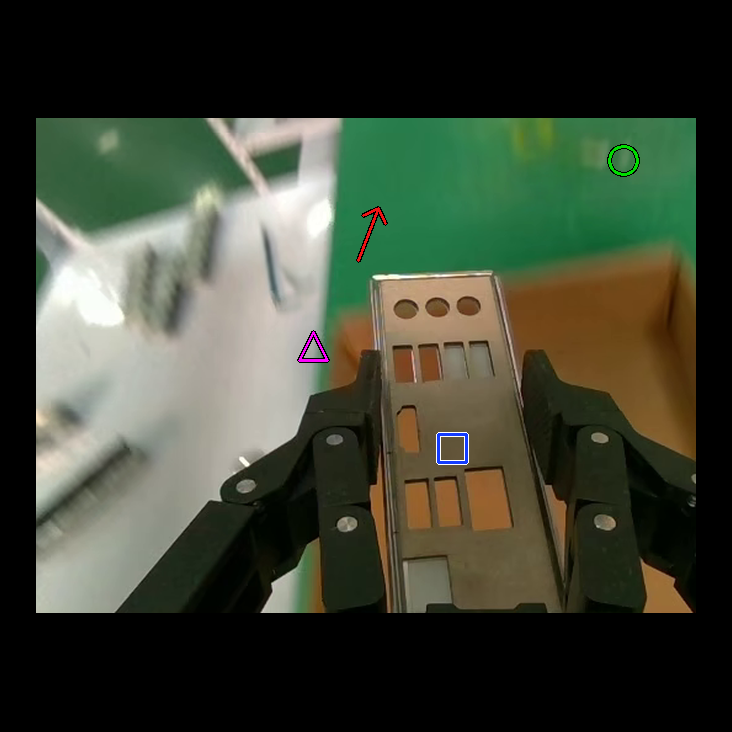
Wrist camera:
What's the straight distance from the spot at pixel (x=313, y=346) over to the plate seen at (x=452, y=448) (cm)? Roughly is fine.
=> 36 cm
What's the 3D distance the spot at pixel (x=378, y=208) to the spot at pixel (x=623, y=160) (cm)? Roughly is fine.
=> 17 cm
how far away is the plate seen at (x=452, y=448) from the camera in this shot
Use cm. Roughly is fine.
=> 15 cm
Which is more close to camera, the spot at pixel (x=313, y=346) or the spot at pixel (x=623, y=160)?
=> the spot at pixel (x=623, y=160)
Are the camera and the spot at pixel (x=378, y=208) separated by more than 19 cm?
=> yes
